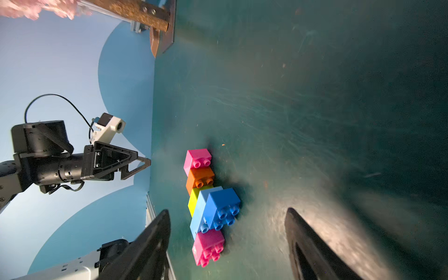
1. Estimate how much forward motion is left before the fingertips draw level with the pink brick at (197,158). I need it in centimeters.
The along-axis distance from the fingertips to the pink brick at (197,158) works out to 11.4 cm.
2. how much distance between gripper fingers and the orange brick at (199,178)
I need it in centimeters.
From the fingertips, the distance to the orange brick at (199,178) comes to 11.5 cm.
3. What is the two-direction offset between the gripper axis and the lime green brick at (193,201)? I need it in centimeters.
Aligning the claw with the lime green brick at (193,201) in the gripper's frame takes 4.3 cm to the left and 7.1 cm down.
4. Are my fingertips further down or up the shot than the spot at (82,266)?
In the shot, the fingertips appear further up.
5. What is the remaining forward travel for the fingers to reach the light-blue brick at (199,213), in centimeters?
Depth-wise, along the approach, the light-blue brick at (199,213) lies in front of the fingers by 6.3 cm.
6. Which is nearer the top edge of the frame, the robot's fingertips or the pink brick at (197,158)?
The pink brick at (197,158) is nearer the top of the frame than the robot's fingertips.
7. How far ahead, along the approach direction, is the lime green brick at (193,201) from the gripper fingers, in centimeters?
The approach-axis offset between the TCP and the lime green brick at (193,201) is 8.3 cm.
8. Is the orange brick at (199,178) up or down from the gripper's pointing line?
In gripper coordinates, pointing straight at the orange brick at (199,178) requires the gripper to move down.
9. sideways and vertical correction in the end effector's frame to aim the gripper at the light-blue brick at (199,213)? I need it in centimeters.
The in-plane displacement from the gripper axis to the light-blue brick at (199,213) amounts to 3.2 cm to the left and 6.8 cm down.
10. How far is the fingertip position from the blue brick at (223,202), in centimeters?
Distance from the claw tips to the blue brick at (223,202) is estimated at 6.7 cm.
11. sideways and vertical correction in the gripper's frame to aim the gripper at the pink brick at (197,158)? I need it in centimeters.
The in-plane displacement from the gripper axis to the pink brick at (197,158) amounts to 4.0 cm to the left and 3.2 cm down.
